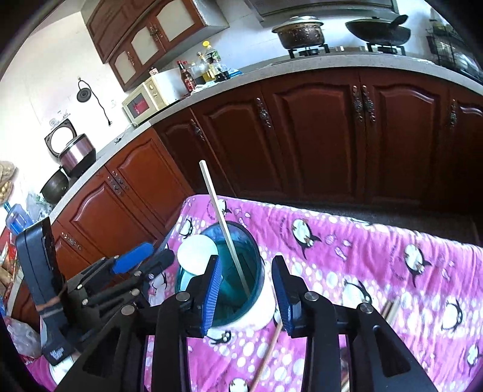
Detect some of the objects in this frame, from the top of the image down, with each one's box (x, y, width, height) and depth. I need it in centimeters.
1. glass sauce bottle: [177, 61, 19, 32], 96.1 cm
2. white microwave oven: [123, 68, 65, 57], 102.2 cm
3. wooden chopstick: [249, 321, 34, 71], 21.0 cm

